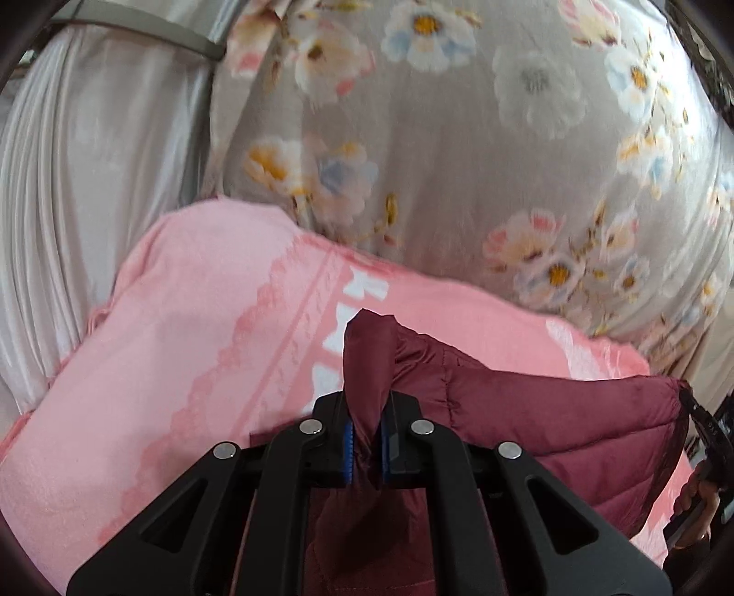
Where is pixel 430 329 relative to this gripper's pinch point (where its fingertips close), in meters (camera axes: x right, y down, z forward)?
(0.124, 0.029, 0.407)

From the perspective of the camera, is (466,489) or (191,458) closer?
(466,489)

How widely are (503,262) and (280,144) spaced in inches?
22.20

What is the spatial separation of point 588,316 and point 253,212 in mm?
989

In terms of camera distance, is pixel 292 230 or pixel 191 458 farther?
pixel 292 230

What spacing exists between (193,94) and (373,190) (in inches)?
16.20

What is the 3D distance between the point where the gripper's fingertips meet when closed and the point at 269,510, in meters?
0.089

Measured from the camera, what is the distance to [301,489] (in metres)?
0.055

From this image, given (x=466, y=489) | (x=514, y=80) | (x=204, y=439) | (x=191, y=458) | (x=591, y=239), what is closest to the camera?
(x=466, y=489)

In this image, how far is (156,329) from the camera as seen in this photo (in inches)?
12.23

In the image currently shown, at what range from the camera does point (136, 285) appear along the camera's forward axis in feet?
1.096

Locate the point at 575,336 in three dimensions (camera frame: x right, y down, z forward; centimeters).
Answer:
(64.6, 12.0, 68.7)

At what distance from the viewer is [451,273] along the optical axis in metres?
0.664

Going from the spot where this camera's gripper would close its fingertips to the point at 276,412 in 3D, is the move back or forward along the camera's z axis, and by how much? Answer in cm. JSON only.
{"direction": "forward", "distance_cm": 16.9}

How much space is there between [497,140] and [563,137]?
157mm

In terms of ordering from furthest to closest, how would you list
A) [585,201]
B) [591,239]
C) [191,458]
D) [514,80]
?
[591,239]
[585,201]
[514,80]
[191,458]

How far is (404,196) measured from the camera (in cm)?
54.5

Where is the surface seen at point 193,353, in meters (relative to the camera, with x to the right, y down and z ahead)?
(-0.230, 0.074, 0.318)

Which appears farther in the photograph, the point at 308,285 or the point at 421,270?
the point at 421,270

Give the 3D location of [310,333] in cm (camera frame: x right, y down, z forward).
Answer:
(-8.7, 5.6, 43.3)

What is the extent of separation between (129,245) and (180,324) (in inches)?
7.82

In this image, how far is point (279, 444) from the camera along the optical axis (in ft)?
0.222

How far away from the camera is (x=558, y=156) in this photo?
426mm

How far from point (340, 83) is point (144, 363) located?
0.551m

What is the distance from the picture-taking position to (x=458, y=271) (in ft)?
2.154

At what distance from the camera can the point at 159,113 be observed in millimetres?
284

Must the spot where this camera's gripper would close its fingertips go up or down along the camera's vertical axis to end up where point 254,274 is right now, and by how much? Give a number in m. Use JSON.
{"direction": "up", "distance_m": 0.071}
